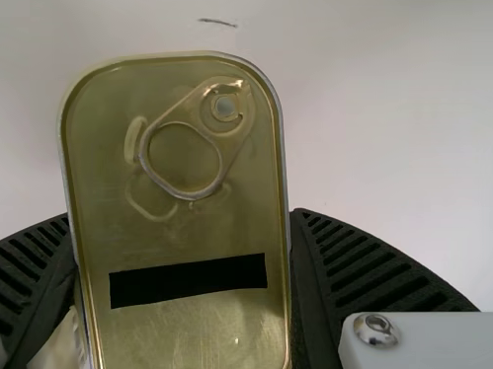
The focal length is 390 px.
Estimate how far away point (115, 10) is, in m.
0.22
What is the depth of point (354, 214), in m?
0.27
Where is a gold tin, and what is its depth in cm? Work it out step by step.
Position in the image: (190, 348)
Edges: (75, 250), (288, 232)
Span in pixels = √((288 − 75)² + (250 − 232)²) = 214 px
Real span ≈ 5.6 cm
Depth = focal length × real span ÷ span in pixels = 390 × 5.6 ÷ 214 = 10.2 cm
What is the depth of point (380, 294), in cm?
8.0
